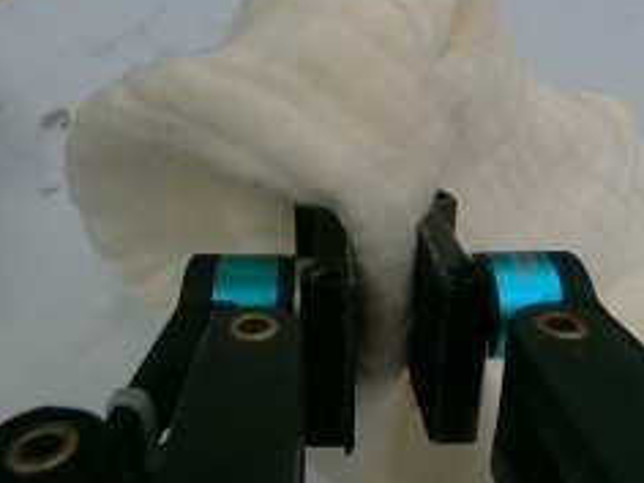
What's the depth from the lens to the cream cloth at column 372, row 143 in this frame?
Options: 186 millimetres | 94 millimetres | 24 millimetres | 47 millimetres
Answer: 94 millimetres
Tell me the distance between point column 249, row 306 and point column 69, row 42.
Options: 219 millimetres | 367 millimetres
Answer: 367 millimetres
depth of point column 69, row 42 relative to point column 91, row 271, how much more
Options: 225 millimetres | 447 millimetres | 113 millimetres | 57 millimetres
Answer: 113 millimetres
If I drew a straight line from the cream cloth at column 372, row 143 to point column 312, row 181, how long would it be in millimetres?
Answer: 11 millimetres
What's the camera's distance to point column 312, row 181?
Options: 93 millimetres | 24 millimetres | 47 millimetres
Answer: 93 millimetres
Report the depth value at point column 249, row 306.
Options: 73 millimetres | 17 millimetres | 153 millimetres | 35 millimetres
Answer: 73 millimetres
